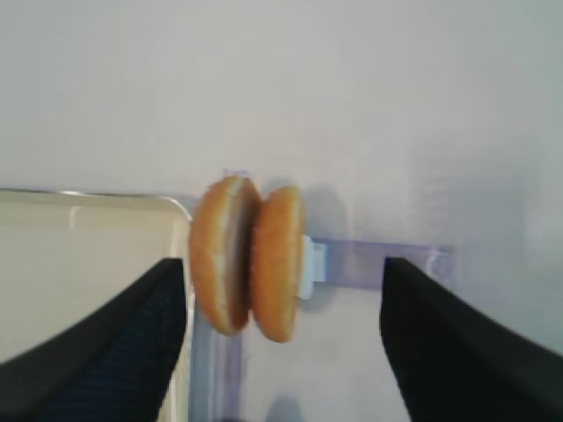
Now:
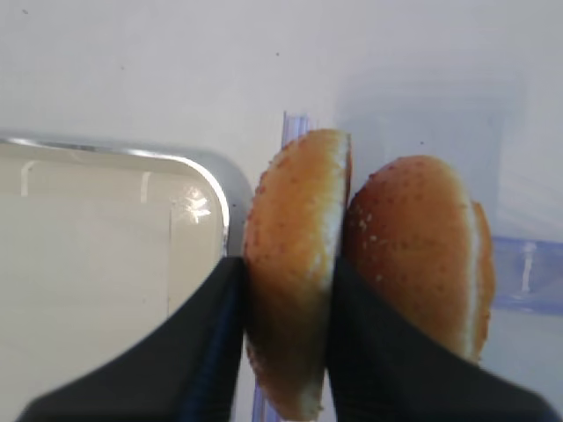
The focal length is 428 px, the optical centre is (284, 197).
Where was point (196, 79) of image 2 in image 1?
[178, 151]
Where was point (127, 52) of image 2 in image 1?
[138, 137]
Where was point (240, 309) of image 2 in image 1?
on the gripper
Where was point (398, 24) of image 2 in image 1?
[297, 112]
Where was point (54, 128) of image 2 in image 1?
[94, 185]
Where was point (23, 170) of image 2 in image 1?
[73, 212]
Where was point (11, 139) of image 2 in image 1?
[68, 192]
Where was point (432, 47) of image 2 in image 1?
[318, 125]
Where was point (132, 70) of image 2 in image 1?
[140, 148]
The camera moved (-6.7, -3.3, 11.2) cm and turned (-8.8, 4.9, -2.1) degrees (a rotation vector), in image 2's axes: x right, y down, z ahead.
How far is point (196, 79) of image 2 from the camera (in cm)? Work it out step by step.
Same point in image 1: (178, 151)
Lens distortion: small
With the camera's turn undone = (178, 151) rotated by (8.8, -4.9, 2.1) degrees = (137, 76)
Disparity in x = 137 − 196 = -59 px
Pixels from centre = 137 − 284 = -147 px
Depth = (focal length × move right − pixels from centre × move ahead) ÷ disparity = (428 × (-6.7) − (-147) × 11.2) ÷ (-59) = (-2867.6 − (-1646.4)) ÷ (-59) = -1221.2 ÷ (-59) = 20.7 cm
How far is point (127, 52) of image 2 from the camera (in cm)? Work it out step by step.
Same point in image 1: (138, 137)
Lens distortion: small
With the camera's turn undone = (138, 137) rotated by (8.8, -4.9, 2.1) degrees = (93, 58)
Disparity in x = 93 − 127 = -34 px
Pixels from centre = 93 − 284 = -191 px
Depth = (focal length × move right − pixels from centre × move ahead) ÷ disparity = (428 × (-6.7) − (-191) × 11.2) ÷ (-34) = (-2867.6 − (-2139.2)) ÷ (-34) = -728.4 ÷ (-34) = 21.4 cm
